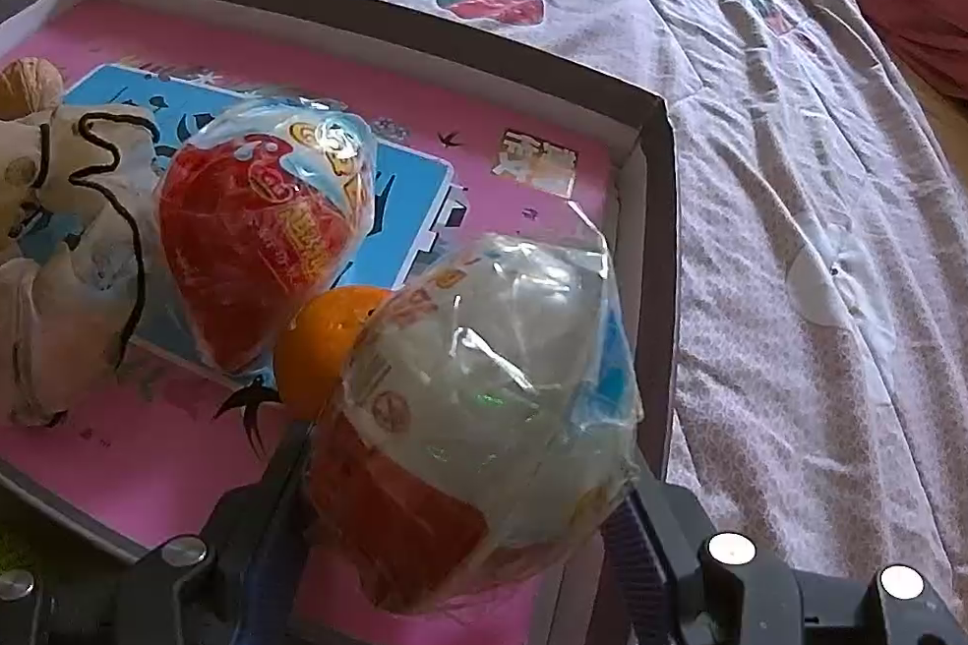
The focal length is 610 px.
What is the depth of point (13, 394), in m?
0.11
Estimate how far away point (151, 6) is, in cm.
25.4
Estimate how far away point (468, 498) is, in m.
0.09
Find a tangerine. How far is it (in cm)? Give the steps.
Pixel: (310, 351)
Opposite edges: (283, 402), (352, 285)
Size in pixels = sqrt((352 - 283)**2 + (402 - 285)**2) = 136 px
True size ~ 3.1 cm
Depth = focal length * true size / size in pixels = 610 * 3.1 / 136 = 13.9 cm
